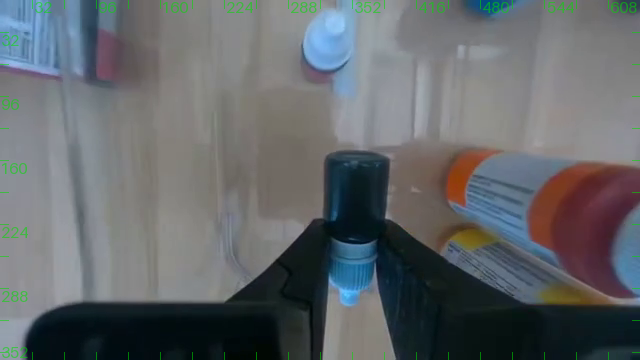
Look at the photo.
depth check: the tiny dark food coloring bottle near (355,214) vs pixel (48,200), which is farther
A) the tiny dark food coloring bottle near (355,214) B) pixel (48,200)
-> B)
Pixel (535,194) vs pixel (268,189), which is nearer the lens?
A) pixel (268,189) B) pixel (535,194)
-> B)
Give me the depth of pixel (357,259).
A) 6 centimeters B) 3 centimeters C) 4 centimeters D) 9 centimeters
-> D)
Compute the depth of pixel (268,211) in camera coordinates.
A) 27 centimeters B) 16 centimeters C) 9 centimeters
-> B)
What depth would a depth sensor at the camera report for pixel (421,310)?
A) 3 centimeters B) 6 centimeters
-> B)
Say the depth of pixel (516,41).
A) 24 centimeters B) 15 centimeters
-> B)
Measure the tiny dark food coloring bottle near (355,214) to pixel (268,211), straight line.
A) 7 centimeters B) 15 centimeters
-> A)
